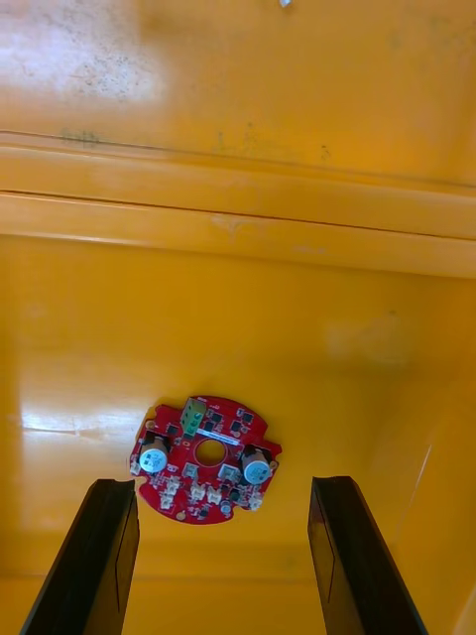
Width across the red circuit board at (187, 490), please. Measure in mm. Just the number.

92

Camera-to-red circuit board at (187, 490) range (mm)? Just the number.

249

